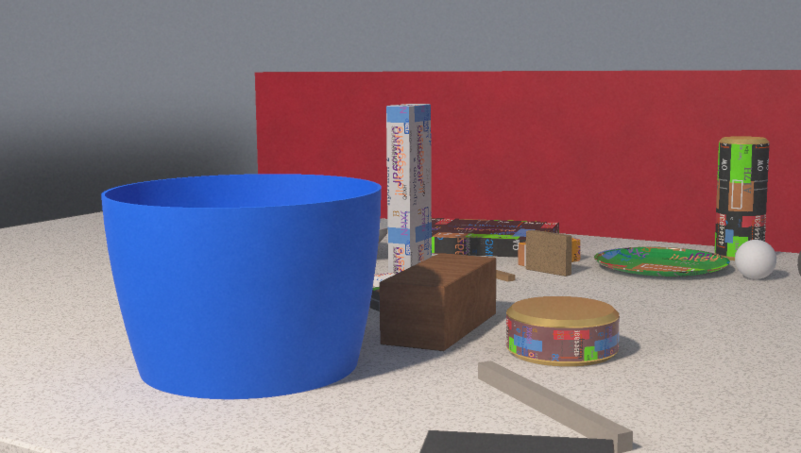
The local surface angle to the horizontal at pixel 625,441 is 90°.
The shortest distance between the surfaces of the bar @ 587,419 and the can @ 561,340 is 0.04 meters.
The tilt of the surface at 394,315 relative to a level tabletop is 90°.
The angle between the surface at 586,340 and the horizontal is 90°.
